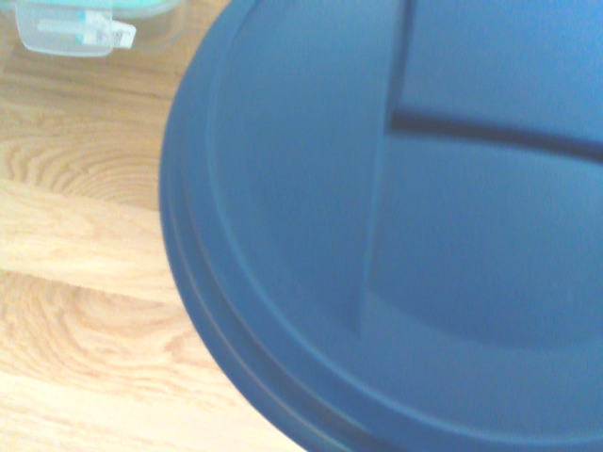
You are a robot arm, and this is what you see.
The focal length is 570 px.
I need to know: is point <30, 83> nearer the camera than point <112, 379> is? Reply YES or NO.
NO.
In this picture, how far from the camera is point <18, 270>? Roughly is fine.
33 centimetres.
distance camera point <153, 278>
Roughly is fine.
34 centimetres.
If I drew a straight line from point <153, 278> to point <30, 83>, how long would it be? Roughly is fine.
16 centimetres.
Point <75, 70> from point <12, 129>, distance? Roughly is fine.
6 centimetres.
